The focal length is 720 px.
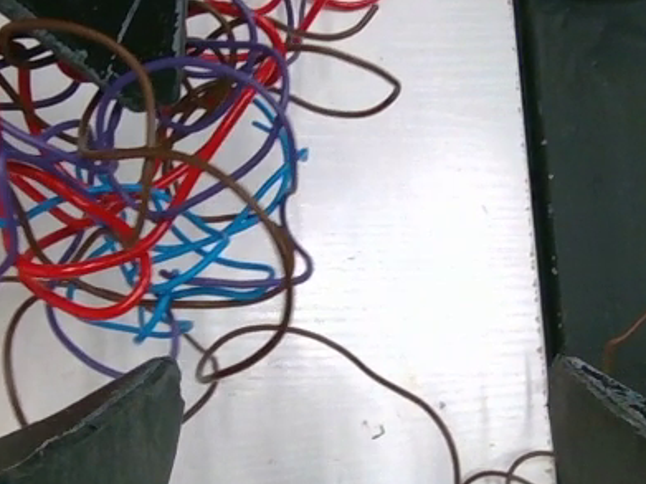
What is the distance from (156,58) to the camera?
163 millimetres

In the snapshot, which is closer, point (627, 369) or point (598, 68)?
point (627, 369)

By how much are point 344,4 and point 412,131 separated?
5.8cm

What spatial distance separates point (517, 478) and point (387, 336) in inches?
2.84

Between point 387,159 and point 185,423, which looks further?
point 387,159

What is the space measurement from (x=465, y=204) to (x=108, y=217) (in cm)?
15.5

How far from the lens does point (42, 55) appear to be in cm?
15.7

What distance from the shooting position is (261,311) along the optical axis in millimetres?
264

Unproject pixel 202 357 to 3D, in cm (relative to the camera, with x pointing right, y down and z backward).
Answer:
(-4.3, 4.2, -25.9)

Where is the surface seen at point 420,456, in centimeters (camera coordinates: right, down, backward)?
(3.6, 7.9, -25.6)

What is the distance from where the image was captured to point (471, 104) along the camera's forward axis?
288mm

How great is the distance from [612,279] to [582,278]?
1.3 centimetres

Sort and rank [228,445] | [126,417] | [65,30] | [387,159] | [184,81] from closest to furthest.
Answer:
[126,417], [65,30], [184,81], [228,445], [387,159]

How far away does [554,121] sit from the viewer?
0.957 feet

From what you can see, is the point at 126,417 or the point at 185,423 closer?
the point at 126,417

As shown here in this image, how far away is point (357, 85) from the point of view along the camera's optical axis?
0.29 meters

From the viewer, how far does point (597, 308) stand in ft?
0.90

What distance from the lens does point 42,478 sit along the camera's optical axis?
0.287ft

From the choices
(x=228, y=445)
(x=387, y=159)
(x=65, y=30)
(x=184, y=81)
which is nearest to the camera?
(x=65, y=30)

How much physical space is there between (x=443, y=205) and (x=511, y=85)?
60 millimetres

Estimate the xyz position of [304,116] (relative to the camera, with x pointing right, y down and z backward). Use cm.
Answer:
(-0.7, -4.8, -28.2)

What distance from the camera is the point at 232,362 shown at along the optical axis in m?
0.26
